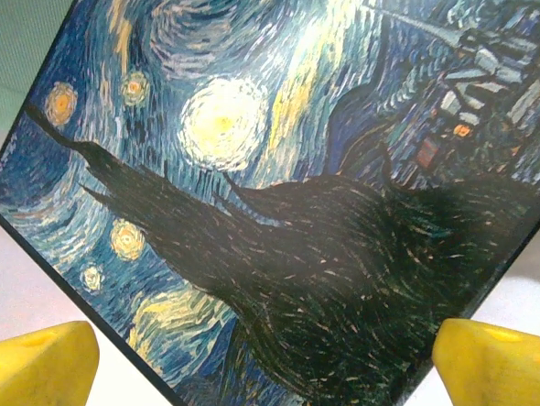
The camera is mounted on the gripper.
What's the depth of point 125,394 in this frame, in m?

0.225

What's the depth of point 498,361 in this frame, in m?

0.071

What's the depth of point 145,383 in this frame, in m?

0.221

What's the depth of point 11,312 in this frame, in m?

0.262

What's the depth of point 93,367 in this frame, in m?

0.092

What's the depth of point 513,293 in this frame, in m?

0.161

